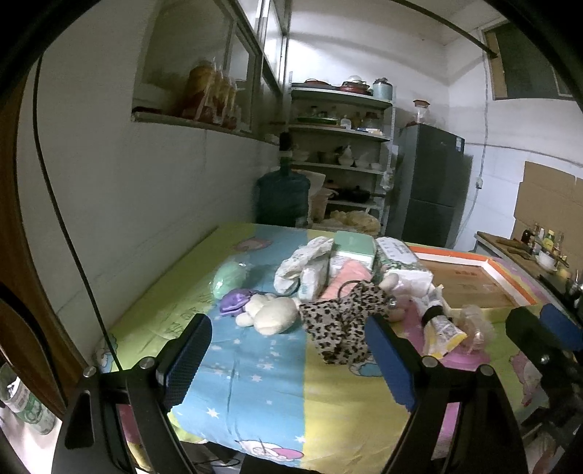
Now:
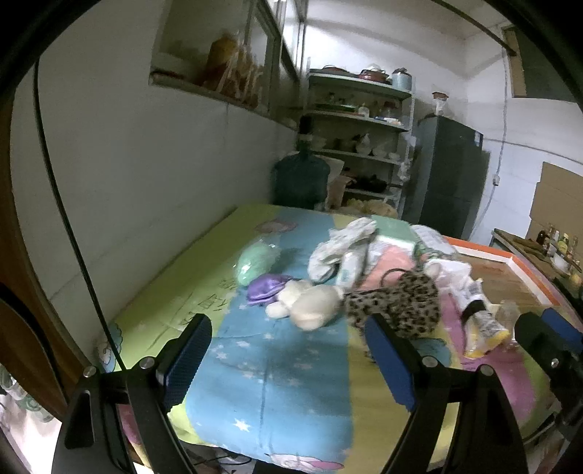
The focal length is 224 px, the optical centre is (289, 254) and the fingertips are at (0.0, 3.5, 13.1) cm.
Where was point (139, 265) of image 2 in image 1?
[128, 283]
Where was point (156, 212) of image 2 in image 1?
[143, 235]
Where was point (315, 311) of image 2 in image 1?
[273, 320]
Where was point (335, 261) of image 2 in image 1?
[296, 276]
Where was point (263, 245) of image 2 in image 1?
[235, 264]
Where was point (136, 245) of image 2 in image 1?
[126, 266]
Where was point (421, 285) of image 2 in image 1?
[372, 295]
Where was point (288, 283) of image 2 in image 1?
[253, 296]
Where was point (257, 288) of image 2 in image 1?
[227, 301]
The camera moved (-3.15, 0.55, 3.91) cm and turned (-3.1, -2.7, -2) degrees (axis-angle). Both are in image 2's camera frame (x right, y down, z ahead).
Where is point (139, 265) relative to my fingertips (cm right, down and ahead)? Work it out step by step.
Match in image 1: (128, 283)
Lens distortion: too large to triangulate
Depth by eye ~ 24.1 cm
Right of the camera ~ -19.4 cm
Down from the camera ~ 1.4 cm
Offset = (right, down, depth) - fingertips = (-19.4, 1.4, 24.1) - (0.0, 3.5, 13.1) = (-19.4, -2.1, 11.0) cm
If I closed now, would that point be between the fingertips? no
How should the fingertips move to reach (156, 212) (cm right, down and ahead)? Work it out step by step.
Match in image 1: (143, 235)
Lens distortion: too large to triangulate
Depth by eye ~ 26.7 cm
Right of the camera ~ -18.4 cm
Down from the camera ~ -5.9 cm
Offset = (right, down, depth) - fingertips = (-18.4, -5.9, 26.7) - (0.0, 3.5, 13.1) = (-18.4, -9.4, 13.6) cm
If I closed now, would that point be between the fingertips? no
